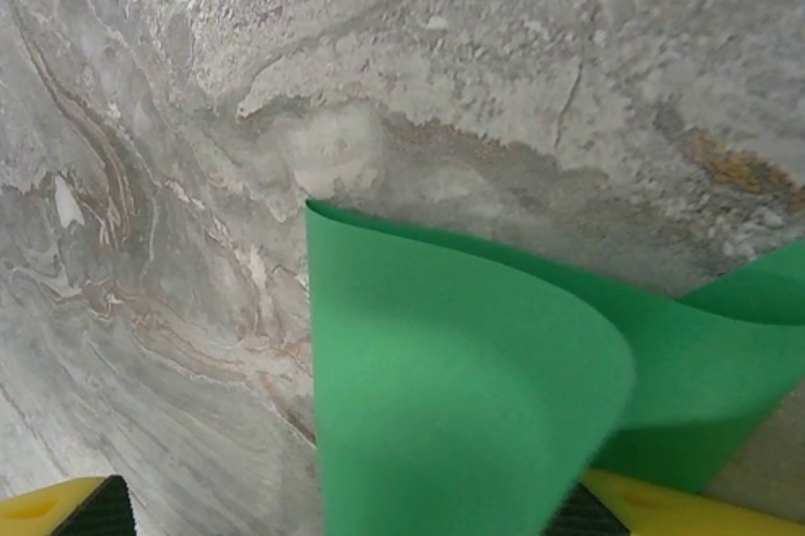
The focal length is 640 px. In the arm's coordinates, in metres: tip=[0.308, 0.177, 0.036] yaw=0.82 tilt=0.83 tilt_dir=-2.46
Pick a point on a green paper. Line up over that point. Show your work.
Green paper: pixel (482, 366)
Going straight down, the gripper lands at: (436, 437)
Error right in the image ≈ 0.008 m
Error up in the image ≈ 0.017 m
Image right, in the arm's axes = (cos(yaw), sin(yaw)) = (cos(0.82), sin(0.82)) = (0.682, 0.731)
Image up, in the arm's axes = (-sin(yaw), cos(yaw)) = (-0.731, 0.682)
Move = error right × image right + error up × image up = 0.008 × (0.682, 0.731) + 0.017 × (-0.731, 0.682) = (-0.007, 0.017) m
Target = tip + move = (0.308, 0.177) + (-0.007, 0.017) = (0.301, 0.194) m
Distance to move = √((-0.007)² + 0.017²) = 0.018 m
Lined up already (within 0.02 m)? 0.018 < 0.02, so yes
